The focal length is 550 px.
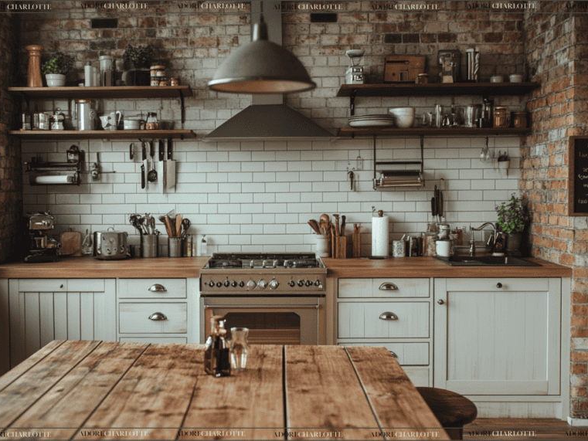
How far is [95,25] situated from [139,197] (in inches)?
60.7

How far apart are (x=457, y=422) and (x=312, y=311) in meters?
1.75

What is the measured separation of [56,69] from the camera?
450 centimetres

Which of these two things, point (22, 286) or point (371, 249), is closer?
point (22, 286)

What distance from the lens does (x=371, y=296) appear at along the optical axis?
4152 millimetres

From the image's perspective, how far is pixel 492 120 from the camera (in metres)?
4.79

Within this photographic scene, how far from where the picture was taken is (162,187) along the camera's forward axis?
486 cm

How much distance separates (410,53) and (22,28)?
3399 mm

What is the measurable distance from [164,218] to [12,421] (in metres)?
3.24

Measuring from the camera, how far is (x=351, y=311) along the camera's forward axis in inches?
163

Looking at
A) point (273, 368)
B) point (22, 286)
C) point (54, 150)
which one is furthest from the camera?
point (54, 150)

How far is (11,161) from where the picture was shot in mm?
4536

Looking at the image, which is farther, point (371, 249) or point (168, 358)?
point (371, 249)

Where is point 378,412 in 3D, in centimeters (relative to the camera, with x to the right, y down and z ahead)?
(27, 62, 180)

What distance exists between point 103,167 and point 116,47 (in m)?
1.06

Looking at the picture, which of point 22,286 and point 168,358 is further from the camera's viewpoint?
point 22,286

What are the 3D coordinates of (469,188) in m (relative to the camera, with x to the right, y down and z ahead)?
(1.54, -0.28, 4.97)

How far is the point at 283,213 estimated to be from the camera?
16.2 feet

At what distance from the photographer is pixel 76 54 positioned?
4740 millimetres

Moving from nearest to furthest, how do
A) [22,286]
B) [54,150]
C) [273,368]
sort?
1. [273,368]
2. [22,286]
3. [54,150]

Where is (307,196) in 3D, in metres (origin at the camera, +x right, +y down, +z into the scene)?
(0.12, -0.21, 4.94)

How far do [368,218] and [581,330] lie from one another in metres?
1.83

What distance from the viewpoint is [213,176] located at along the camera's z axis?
4.89m
